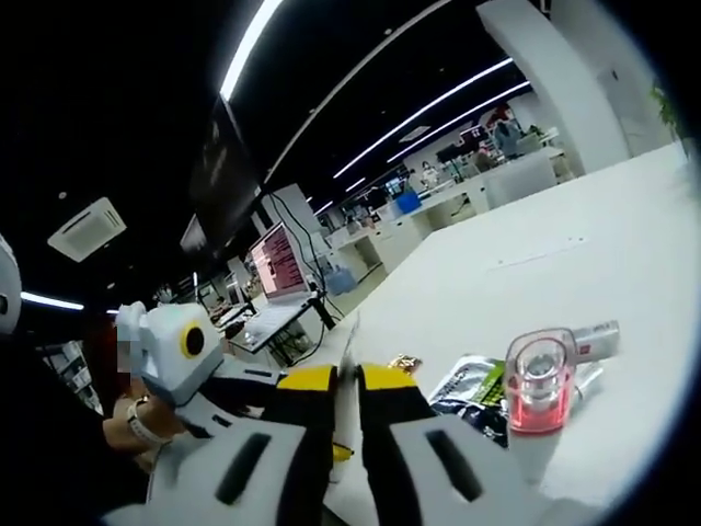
Question: Give me the range from the camera to pixel 470,386.
A. 8.5cm
B. 5.1cm
C. 14.2cm
D. 23.8cm
Answer: D.

Question: Checking: how far is pixel 501,398 from my camera right now?
A. 41.7cm
B. 18.8cm
C. 28.0cm
D. 62.1cm
Answer: B.

Question: Looking at this photo, what's the depth of pixel 197,310?
A. 22.2cm
B. 10.2cm
C. 15.0cm
Answer: C.

Question: Distance of pixel 197,310 relative to pixel 470,386?
A. 87.3cm
B. 19.0cm
C. 52.5cm
D. 31.6cm
Answer: D.

Question: Estimate how far from the lens pixel 334,214 is.
A. 525.8cm
B. 875.0cm
C. 316.0cm
Answer: A.

Question: How far away does pixel 374,339 sit from the point where this was shot?
A. 25.0cm
B. 51.6cm
C. 12.1cm
Answer: B.

Question: Is pixel 183,400 further away from the camera than pixel 457,343?
A. Yes
B. No
Answer: B.

